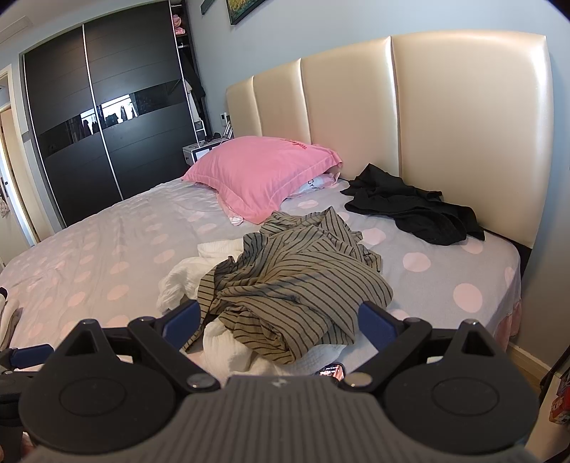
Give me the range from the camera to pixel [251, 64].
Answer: about 137.3 centimeters
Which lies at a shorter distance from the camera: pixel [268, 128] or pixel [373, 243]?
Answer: pixel [373, 243]
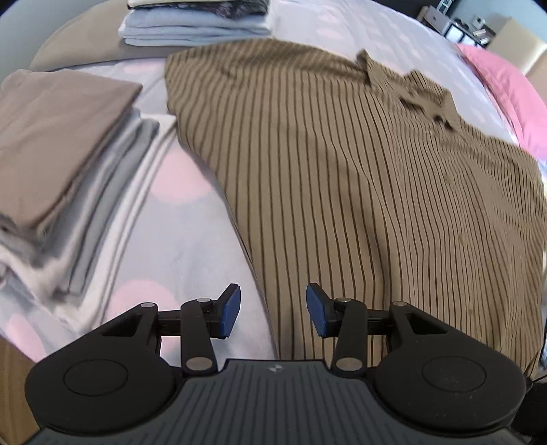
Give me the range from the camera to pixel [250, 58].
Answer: about 31.1 centimeters
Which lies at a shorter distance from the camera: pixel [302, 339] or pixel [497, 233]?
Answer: pixel [302, 339]
